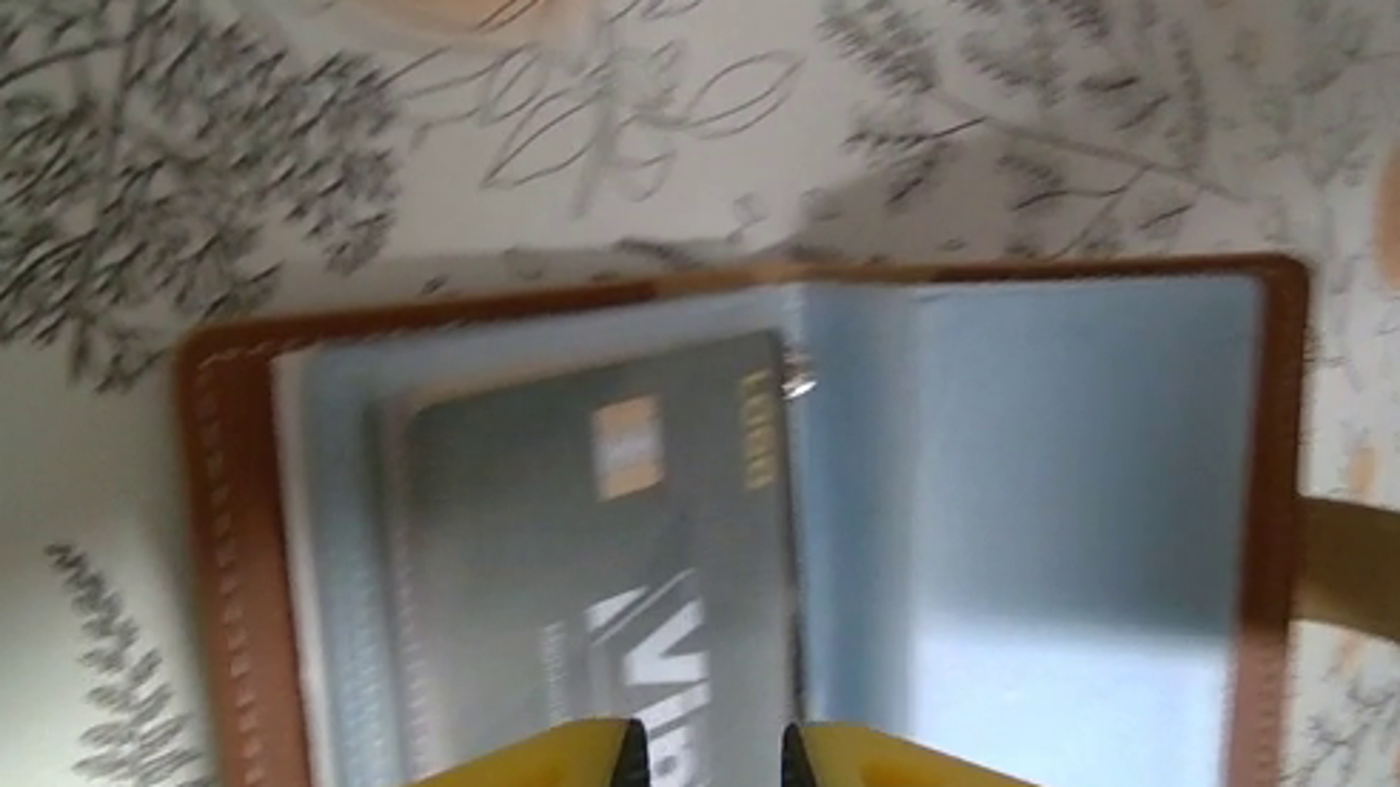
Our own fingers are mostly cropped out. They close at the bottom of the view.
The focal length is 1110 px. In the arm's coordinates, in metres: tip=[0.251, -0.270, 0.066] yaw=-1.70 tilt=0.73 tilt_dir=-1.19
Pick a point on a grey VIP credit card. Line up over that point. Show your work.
Grey VIP credit card: at (588, 526)
Spot straight below the gripper: (508, 643)
Error right in the picture ≈ 0.011 m
Error up in the picture ≈ 0.011 m
Picture right, in the arm's axes = (cos(yaw), sin(yaw)) = (cos(-1.70), sin(-1.70)) = (-0.129, -0.992)
Picture up, in the arm's axes = (-sin(yaw), cos(yaw)) = (0.992, -0.129)
Move = error right × picture right + error up × picture up = 0.011 × (-0.129, -0.992) + 0.011 × (0.992, -0.129) = (0.009, -0.012) m
Target = tip + move = (0.251, -0.270) + (0.009, -0.012) = (0.260, -0.282) m
Distance to move = √(0.009² + (-0.012)²) = 0.015 m
Lined up already (within 0.02 m)? 0.015 < 0.02, so yes
